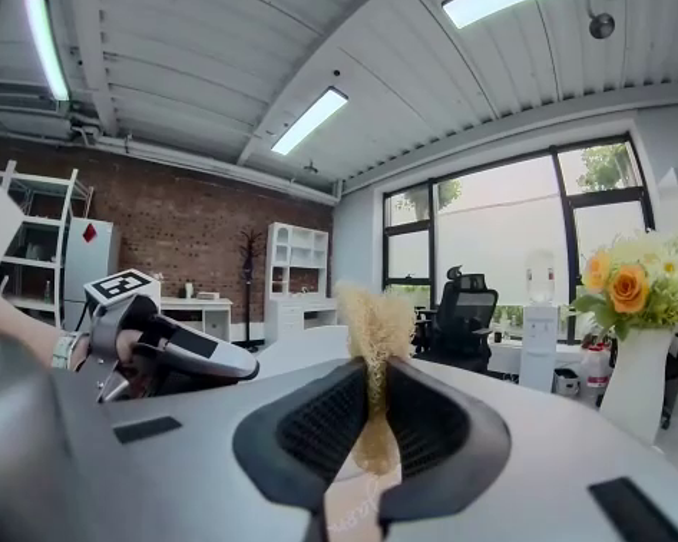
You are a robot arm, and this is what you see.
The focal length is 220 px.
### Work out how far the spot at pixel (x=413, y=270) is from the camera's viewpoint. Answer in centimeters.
about 305.8 centimeters

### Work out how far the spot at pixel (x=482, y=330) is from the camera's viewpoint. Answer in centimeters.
about 129.6 centimeters

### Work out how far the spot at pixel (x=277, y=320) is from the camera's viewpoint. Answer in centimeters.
about 302.2 centimeters

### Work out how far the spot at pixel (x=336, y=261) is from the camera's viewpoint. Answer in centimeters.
about 402.6 centimeters

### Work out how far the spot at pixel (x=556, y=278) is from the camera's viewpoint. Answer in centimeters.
about 152.4 centimeters

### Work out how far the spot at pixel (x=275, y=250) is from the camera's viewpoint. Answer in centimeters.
about 347.6 centimeters

